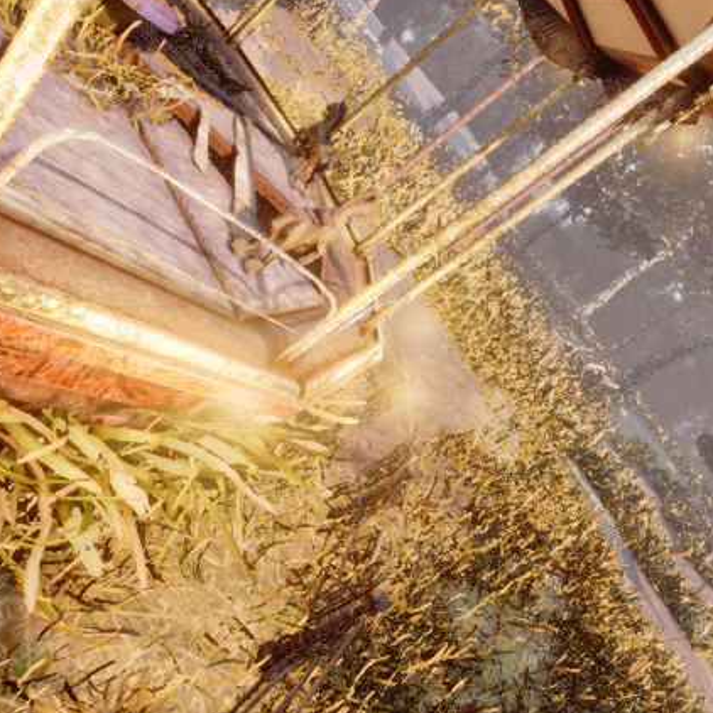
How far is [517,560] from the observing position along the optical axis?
6.92 metres

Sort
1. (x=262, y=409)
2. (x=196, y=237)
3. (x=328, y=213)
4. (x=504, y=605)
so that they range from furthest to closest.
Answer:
(x=504, y=605), (x=328, y=213), (x=196, y=237), (x=262, y=409)

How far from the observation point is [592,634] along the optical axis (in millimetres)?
6427

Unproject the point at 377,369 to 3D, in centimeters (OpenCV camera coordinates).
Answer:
(34, 21, 806)

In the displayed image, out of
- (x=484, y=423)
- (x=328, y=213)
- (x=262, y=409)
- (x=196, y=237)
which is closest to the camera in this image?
(x=262, y=409)

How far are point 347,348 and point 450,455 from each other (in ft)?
12.6

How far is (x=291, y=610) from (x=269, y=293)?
9.14ft

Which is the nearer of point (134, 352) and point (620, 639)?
point (134, 352)

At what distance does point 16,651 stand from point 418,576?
389 centimetres

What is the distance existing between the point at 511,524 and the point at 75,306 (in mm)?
6751

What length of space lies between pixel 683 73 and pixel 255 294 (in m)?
3.74

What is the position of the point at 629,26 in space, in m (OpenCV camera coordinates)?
(2.32, -2.78, 4.60)

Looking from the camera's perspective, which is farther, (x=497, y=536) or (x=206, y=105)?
(x=497, y=536)

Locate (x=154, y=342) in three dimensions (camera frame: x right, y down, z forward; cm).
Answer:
(-92, -6, 257)

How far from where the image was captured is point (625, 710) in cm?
609

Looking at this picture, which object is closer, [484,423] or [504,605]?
[504,605]

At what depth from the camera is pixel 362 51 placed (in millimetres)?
54459

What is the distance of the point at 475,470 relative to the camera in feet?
25.6

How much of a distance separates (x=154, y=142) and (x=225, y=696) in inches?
160

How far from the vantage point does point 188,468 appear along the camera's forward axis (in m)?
3.77

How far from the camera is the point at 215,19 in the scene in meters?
8.05

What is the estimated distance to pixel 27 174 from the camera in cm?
277

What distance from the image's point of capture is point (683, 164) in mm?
36855
